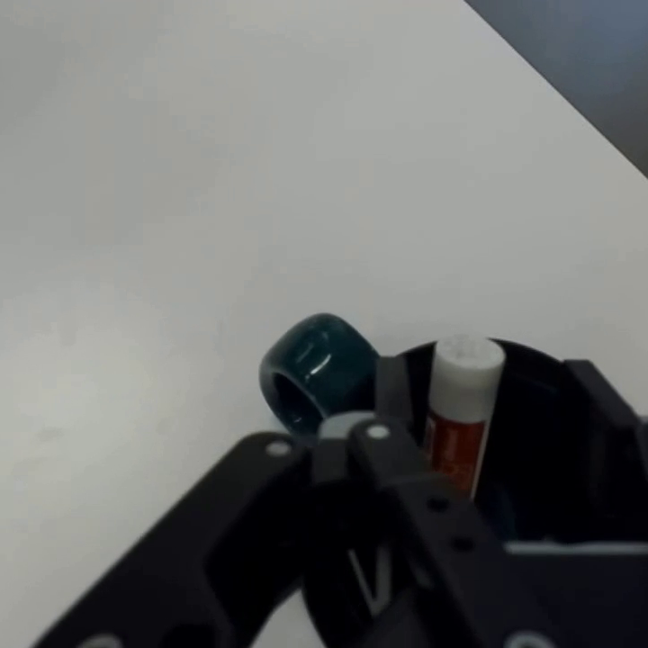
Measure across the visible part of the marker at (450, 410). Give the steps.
True size: about 1.7 cm
Edges: (428, 406), (491, 420)
Apparent size = sqrt((491 - 428)^2 + (420 - 406)^2) = 65 px
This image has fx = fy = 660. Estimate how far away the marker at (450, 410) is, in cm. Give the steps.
Depth = focal length * true size / apparent size = 660 * 1.7 / 65 = 17.3 cm
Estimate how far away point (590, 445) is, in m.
0.145
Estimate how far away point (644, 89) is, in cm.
109.9
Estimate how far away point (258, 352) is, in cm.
27.4
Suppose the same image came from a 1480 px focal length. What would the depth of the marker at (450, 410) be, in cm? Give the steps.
Depth = focal length * true size / apparent size = 1480 * 1.7 / 65 = 38.7 cm
